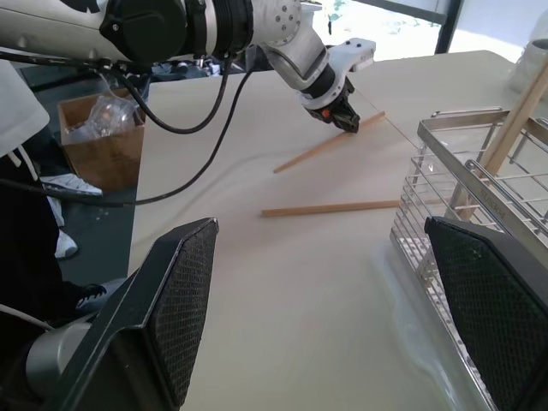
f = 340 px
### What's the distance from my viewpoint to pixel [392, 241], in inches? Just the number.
14.2

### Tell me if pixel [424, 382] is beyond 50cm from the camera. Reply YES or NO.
NO

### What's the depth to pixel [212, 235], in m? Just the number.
0.098

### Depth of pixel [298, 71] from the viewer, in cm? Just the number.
38.4

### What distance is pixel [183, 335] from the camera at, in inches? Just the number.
2.8

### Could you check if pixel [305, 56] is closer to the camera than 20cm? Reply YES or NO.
NO

